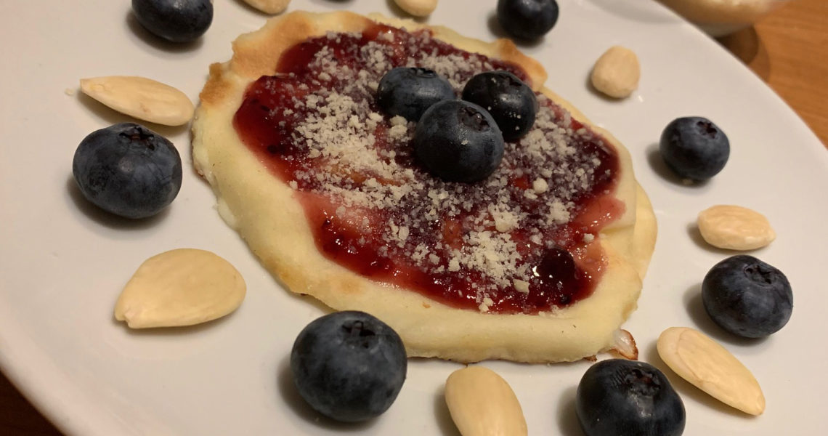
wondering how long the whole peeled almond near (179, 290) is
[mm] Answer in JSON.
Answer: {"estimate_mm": 19}
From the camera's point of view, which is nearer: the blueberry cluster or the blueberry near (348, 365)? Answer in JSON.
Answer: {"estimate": "blueberry"}
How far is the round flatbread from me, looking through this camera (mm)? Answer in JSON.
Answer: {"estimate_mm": 139}
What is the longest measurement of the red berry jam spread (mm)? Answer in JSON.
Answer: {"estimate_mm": 69}
